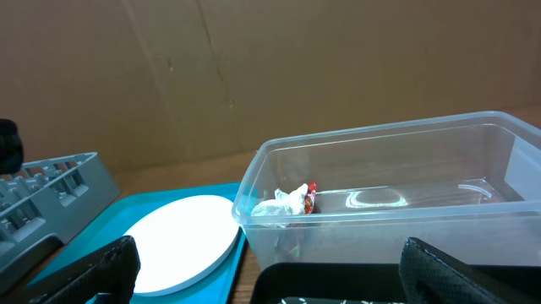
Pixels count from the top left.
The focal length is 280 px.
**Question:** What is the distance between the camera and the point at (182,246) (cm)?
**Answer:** 39.2 cm

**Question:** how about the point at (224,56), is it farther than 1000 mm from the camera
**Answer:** No

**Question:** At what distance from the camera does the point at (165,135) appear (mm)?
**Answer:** 653 mm

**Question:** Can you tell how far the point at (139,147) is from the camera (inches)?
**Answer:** 26.7 in

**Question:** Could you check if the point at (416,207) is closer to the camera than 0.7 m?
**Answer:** Yes

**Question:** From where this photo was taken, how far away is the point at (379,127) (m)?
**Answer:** 0.379 m

